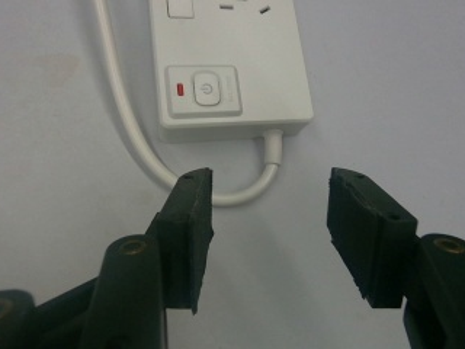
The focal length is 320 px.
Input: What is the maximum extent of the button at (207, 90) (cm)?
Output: 1.8 cm.
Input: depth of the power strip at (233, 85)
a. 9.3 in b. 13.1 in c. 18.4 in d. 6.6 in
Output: d
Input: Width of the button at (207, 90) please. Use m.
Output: 0.013 m.
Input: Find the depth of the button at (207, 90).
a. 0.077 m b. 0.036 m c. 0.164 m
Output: c
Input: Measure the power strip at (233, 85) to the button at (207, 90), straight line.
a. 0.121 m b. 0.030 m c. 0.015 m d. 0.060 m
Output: c
